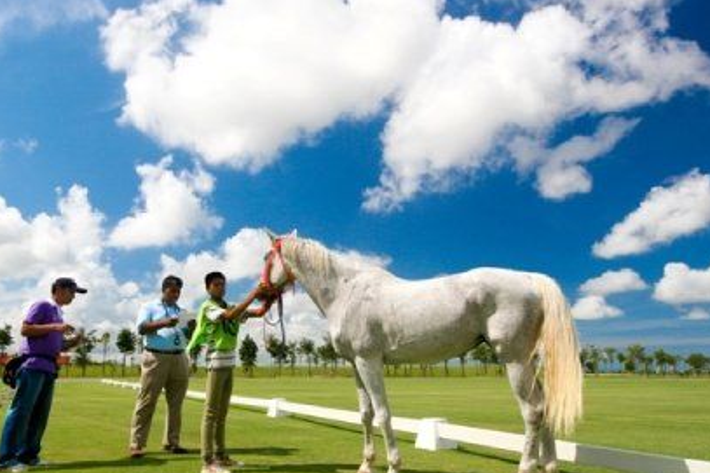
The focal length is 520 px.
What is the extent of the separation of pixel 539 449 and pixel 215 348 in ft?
12.6

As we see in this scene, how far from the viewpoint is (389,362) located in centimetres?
602

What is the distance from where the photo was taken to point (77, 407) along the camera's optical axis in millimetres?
15287

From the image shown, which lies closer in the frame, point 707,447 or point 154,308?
point 154,308

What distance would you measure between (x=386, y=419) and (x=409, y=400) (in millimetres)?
17200

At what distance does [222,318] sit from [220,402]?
104cm

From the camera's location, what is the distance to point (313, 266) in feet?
20.6

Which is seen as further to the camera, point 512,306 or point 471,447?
point 471,447

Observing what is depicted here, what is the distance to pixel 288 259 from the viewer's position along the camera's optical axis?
20.9ft

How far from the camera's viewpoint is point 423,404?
19.6 metres

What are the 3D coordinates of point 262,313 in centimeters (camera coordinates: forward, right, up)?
(653, -120, -101)

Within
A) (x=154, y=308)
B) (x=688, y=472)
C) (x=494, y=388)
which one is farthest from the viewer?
(x=494, y=388)

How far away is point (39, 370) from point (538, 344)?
588 centimetres

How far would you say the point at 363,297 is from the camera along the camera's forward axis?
6002 millimetres

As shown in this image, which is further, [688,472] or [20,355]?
[20,355]

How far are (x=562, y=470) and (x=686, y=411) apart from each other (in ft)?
44.0

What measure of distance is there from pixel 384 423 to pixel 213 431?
2.10 m

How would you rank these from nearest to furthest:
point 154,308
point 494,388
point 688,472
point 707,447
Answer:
point 688,472 → point 154,308 → point 707,447 → point 494,388

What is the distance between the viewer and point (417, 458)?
7.21 m

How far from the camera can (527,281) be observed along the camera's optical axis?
5586 mm

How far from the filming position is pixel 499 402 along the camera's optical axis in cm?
2147

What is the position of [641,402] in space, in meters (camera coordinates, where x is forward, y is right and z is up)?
(22.47, 11.60, -6.91)

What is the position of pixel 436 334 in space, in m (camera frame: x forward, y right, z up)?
(5.60, 0.85, -1.06)
